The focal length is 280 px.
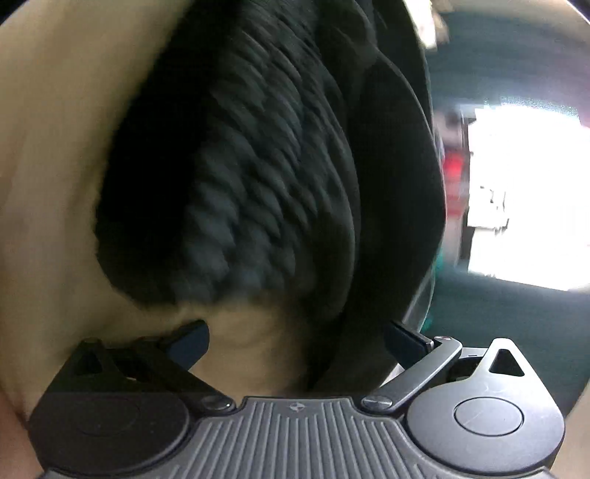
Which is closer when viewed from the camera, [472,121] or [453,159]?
[453,159]

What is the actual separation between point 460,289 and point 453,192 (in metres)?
0.750

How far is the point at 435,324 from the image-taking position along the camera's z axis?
5.908 ft

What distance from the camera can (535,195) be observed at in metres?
1.458

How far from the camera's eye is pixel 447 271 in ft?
5.596

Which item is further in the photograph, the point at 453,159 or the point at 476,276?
the point at 476,276

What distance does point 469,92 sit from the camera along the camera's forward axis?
1360mm

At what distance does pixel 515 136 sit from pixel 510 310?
4.146ft

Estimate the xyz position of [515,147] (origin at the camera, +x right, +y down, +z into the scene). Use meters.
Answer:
(1.568, -0.797, 1.451)

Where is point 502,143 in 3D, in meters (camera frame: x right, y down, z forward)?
(1.463, -0.818, 1.499)

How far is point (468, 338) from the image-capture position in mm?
1698

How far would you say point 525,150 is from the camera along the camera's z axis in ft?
4.640

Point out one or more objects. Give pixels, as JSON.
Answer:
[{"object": "black ribbed garment", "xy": [258, 166]}]

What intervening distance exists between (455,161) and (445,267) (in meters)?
0.742

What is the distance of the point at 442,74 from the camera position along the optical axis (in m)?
1.408

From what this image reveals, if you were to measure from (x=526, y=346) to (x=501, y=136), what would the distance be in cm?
155.8

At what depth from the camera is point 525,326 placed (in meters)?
1.454
